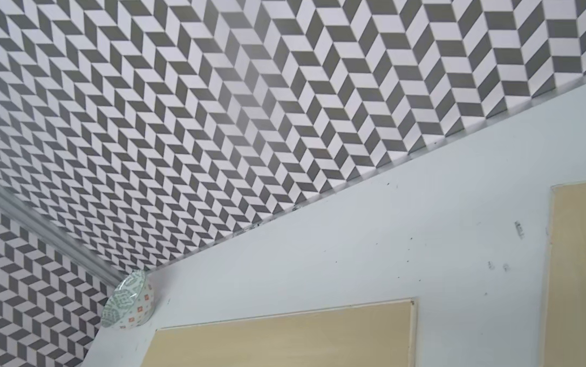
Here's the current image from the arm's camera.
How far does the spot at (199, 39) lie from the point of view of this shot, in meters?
0.47
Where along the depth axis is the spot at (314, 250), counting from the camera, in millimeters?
487
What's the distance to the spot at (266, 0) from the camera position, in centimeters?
44
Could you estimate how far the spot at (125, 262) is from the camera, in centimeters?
79
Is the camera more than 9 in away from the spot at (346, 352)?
Yep
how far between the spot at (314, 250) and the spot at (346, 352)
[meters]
0.16
